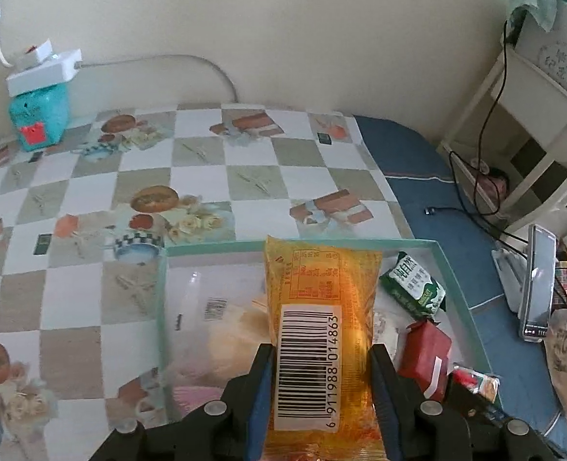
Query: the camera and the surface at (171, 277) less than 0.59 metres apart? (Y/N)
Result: Y
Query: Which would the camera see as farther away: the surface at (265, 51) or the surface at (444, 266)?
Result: The surface at (265, 51)
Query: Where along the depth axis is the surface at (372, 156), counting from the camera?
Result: About 0.438 metres
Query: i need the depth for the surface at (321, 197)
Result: About 0.350 metres
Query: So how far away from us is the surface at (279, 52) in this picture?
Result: About 0.400 metres
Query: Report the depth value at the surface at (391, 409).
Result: About 0.069 metres
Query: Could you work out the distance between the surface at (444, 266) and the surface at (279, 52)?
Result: About 0.381 metres
